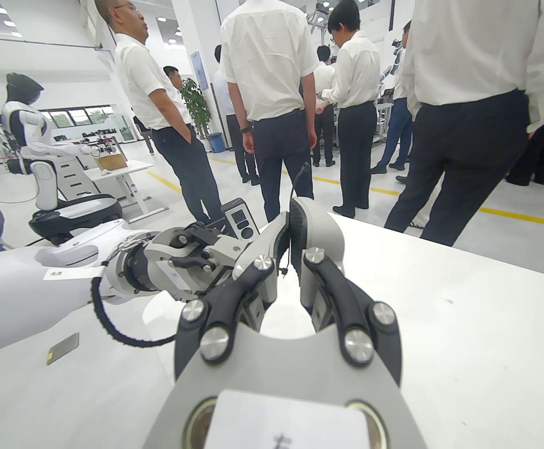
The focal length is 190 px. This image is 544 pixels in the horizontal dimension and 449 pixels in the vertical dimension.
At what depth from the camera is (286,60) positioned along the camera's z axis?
944 millimetres

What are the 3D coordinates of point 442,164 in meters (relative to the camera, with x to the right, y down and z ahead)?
(0.714, -0.209, 0.875)

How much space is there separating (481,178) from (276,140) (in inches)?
39.00

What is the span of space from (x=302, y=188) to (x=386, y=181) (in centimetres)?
177.3

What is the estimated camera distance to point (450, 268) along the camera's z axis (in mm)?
439

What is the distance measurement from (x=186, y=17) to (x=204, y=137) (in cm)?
255.9

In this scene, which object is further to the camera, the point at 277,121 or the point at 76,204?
the point at 76,204

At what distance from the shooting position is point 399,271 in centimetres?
44.6

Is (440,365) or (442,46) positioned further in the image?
(442,46)

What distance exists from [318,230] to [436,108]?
3.189 ft

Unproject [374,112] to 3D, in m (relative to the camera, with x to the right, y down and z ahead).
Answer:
(0.671, -0.755, 1.465)

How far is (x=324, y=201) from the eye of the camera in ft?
7.629

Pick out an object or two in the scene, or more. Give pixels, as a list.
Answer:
- thin black zip tie (293, 187)

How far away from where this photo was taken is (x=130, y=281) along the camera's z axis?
0.196m

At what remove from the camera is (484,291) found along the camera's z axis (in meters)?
0.382

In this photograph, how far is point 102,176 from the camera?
2084 millimetres

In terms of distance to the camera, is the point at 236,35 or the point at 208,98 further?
the point at 208,98

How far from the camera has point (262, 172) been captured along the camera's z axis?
1295mm
